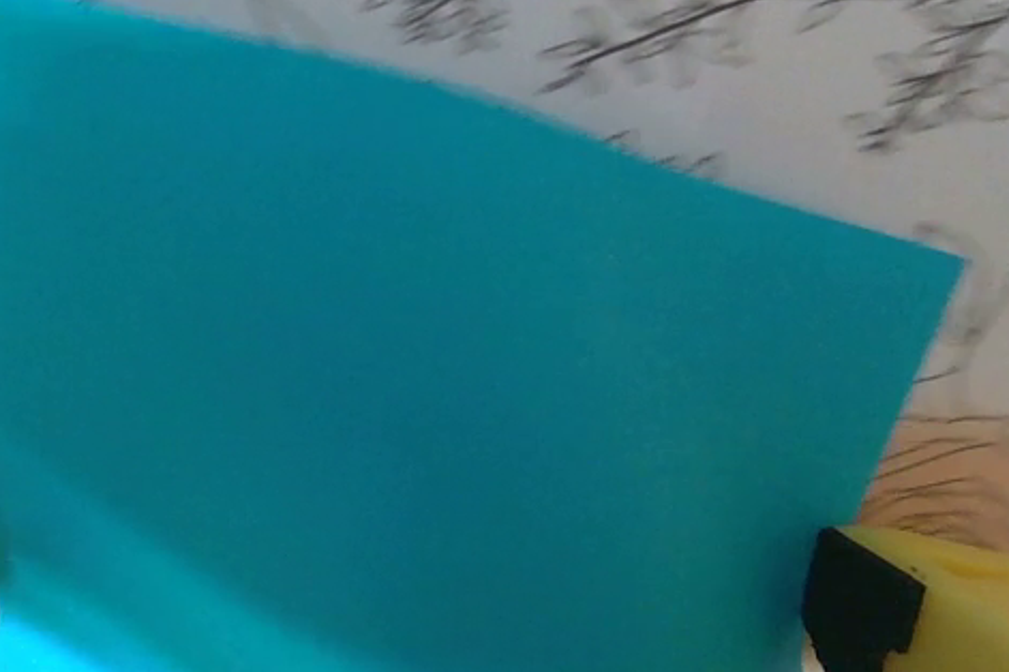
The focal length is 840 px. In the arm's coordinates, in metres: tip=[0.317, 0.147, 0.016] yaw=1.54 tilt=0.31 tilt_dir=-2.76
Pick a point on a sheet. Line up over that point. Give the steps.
Sheet: at (382, 384)
Where the gripper would land: (403, 550)
Offset right in the image ≈ -0.003 m
Offset up in the image ≈ 0.021 m
Image right, in the arm's axes = (cos(yaw), sin(yaw)) = (cos(1.54), sin(1.54)) = (0.031, 1.000)
Image up, in the arm's axes = (-sin(yaw), cos(yaw)) = (-1.000, 0.031)
Move = offset right × image right + offset up × image up = -0.003 × (0.031, 1.000) + 0.021 × (-1.000, 0.031) = (-0.021, -0.002) m
Goal = tip + move = (0.317, 0.147) + (-0.021, -0.002) = (0.296, 0.145) m
Distance to move = √((-0.021)² + (-0.002)²) = 0.021 m
Already lined up (within 0.02 m)? 0.021 ≥ 0.02, so no
